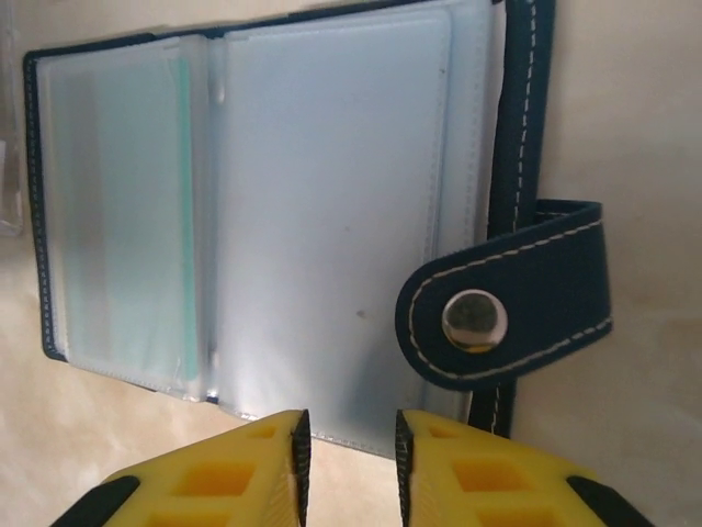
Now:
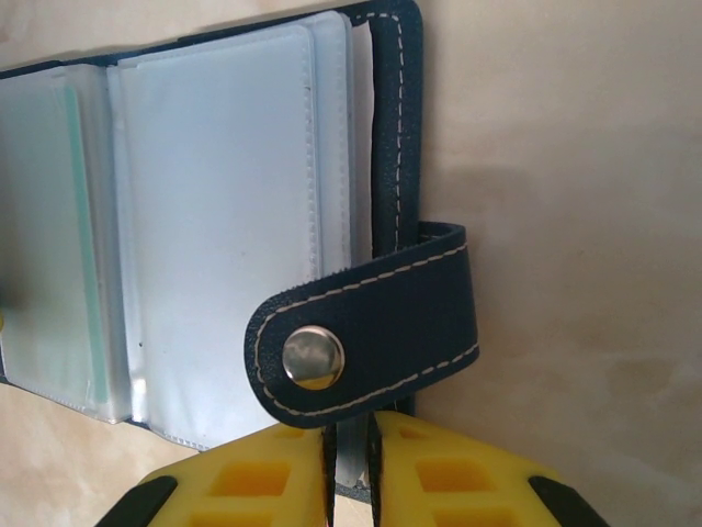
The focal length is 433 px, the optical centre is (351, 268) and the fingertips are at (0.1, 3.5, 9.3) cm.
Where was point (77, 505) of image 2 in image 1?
[106, 460]
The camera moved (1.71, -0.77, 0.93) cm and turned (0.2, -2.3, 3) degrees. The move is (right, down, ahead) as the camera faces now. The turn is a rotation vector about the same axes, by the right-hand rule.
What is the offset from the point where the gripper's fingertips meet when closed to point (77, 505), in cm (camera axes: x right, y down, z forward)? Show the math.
Match in image 1: (106, 460)
Lens distortion: small
Corrected for the turn = (106, 460) rotated by (-0.2, 2.3, -3) degrees = (138, 470)
Disparity in x = 138 - 77 = 61 px
Pixels from centre = 138 - 351 = -213 px
Depth = (focal length × move right - pixels from centre × move ahead) / disparity = (433 × 1.71 - (-213) × 0.93) / 61 = (740.43 - (-198.09)) / 61 = 938.52 / 61 = 15.4 cm
Right of the camera ≈ -9.9 cm
Down from the camera ≈ 8.6 cm
Offset = (right, down, depth) - fingertips = (-9.9, 8.6, 15.4) - (0.1, 3.5, 9.3) = (-10.0, 5.1, 6.1) cm
Between the fingers? no
